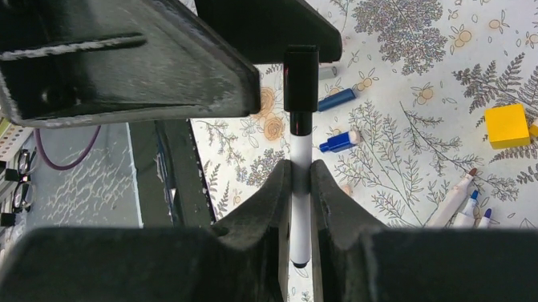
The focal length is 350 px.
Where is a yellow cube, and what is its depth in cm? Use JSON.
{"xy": [506, 117], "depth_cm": 24.6}
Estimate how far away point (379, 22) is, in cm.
35.8
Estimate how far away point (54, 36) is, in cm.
11.5
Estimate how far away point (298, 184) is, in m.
0.145
